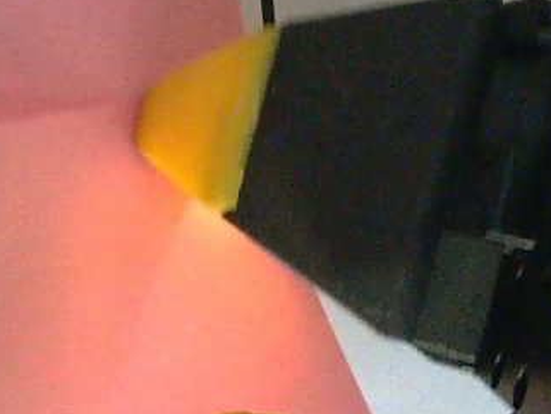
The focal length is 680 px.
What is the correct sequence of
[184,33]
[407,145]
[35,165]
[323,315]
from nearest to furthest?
[407,145]
[35,165]
[184,33]
[323,315]

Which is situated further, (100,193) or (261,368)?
(261,368)

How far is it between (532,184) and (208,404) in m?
0.087

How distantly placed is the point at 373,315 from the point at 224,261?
0.059 meters

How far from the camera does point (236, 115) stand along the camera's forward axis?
11.6 centimetres

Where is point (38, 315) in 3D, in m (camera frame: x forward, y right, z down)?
(0.131, -0.047, 0.021)

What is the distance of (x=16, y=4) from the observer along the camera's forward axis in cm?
12.8

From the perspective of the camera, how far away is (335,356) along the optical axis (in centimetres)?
18.2

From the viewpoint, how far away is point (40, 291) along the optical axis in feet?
0.430

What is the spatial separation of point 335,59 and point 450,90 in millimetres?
19

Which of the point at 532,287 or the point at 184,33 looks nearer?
the point at 532,287

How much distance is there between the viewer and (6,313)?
0.127 meters

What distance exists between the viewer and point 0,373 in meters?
0.126

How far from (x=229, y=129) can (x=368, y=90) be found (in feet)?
0.080

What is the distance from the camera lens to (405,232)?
4.15 inches

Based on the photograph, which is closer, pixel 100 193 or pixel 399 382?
pixel 100 193

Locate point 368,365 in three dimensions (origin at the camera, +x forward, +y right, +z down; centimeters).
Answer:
(19.0, 2.5, 4.4)

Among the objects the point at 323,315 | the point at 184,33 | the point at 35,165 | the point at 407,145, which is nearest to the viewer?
the point at 407,145

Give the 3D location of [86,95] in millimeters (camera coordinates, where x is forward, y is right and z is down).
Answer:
(137, -39, -23)

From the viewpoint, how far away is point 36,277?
0.131 metres

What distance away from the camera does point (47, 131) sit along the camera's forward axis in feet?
0.432

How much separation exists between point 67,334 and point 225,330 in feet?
0.128
